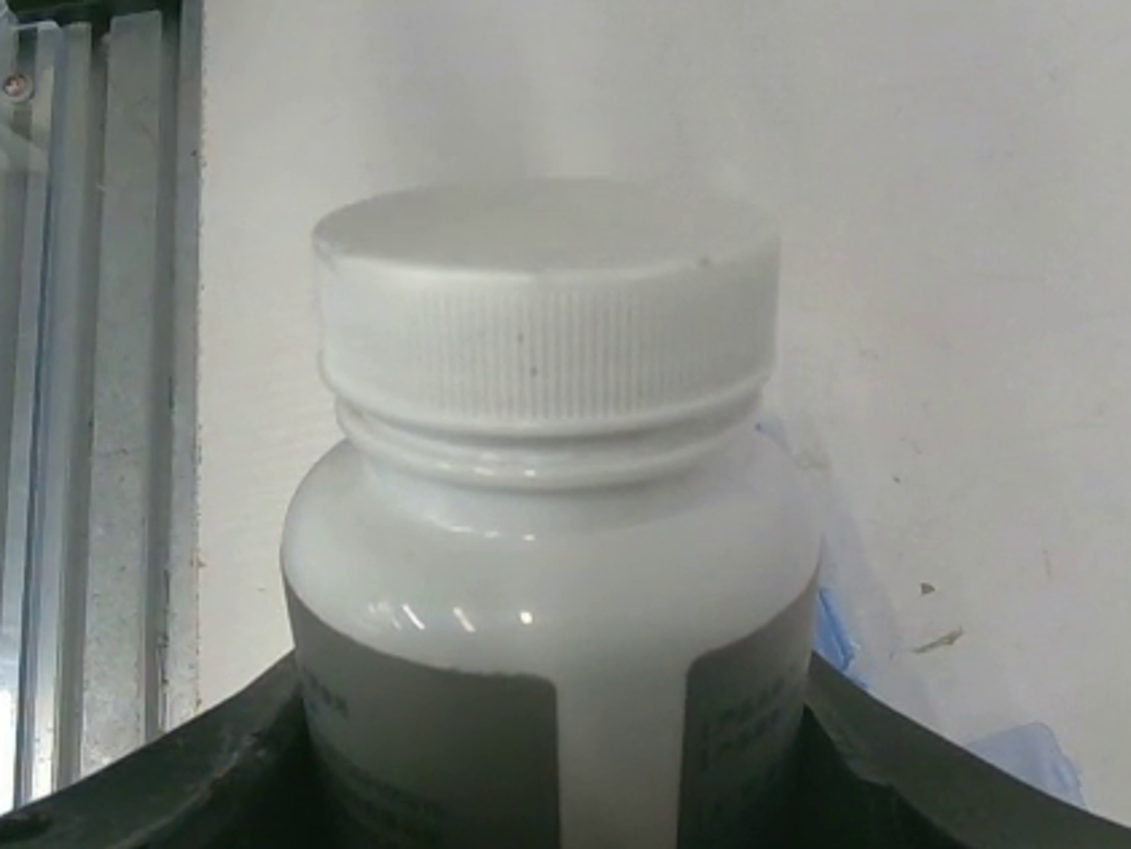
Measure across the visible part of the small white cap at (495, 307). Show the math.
Physical size ~ 3.7 cm
Edge pixels: (323, 307), (775, 307)
Size in the image = 775 - 323 = 452 px
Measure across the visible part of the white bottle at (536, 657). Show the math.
Physical size ~ 4.7 cm
Edge pixels: (296, 636), (802, 682)
Size in the image = sqrt((802 - 296)**2 + (682 - 636)**2) = 508 px
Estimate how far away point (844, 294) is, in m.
0.343
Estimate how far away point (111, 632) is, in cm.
34.5
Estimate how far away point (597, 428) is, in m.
0.080
